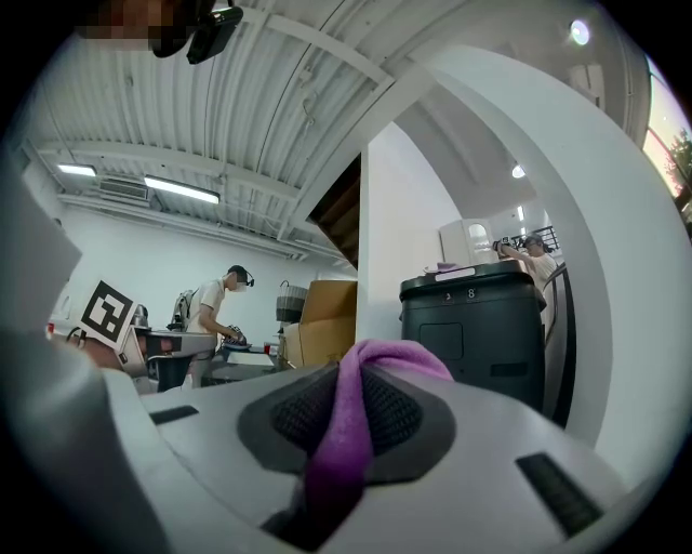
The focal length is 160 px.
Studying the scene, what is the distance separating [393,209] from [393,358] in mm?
1266

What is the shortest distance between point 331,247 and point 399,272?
2611 mm

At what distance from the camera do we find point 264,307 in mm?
3090

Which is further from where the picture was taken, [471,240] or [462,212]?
[462,212]

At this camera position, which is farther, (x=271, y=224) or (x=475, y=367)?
(x=271, y=224)

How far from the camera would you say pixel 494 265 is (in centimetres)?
38.8

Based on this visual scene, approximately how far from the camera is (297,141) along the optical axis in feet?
4.687

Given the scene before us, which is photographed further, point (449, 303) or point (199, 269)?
point (199, 269)

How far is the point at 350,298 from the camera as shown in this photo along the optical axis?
96.6 cm

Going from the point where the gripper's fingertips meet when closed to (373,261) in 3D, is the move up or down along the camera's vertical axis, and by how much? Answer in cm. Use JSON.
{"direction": "up", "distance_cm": 17.2}

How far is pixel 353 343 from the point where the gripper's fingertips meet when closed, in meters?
0.934

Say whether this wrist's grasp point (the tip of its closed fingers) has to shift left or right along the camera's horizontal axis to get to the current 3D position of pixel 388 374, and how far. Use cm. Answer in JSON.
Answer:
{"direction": "right", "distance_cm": 3.0}

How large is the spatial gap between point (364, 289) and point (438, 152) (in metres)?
2.998

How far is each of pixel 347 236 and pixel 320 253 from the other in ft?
3.439

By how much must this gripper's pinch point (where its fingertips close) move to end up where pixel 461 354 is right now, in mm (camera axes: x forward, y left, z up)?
(329, -367, -177)

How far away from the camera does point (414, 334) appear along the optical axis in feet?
1.912

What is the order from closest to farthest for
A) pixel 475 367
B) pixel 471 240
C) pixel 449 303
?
pixel 475 367, pixel 449 303, pixel 471 240

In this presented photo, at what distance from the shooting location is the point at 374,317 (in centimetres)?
82.6

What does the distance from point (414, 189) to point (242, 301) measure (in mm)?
3381

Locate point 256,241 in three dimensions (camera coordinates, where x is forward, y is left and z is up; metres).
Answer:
(2.983, 1.846, 0.819)

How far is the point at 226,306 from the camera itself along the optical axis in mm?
2667

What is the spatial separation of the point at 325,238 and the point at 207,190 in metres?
2.122

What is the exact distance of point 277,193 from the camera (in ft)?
6.538

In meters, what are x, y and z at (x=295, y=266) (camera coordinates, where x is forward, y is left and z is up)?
(3.668, 1.223, 0.365)

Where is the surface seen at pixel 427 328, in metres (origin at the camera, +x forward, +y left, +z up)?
(0.549, -0.289, -0.168)

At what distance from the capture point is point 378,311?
85.1cm

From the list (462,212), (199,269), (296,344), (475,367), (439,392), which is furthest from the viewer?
(462,212)
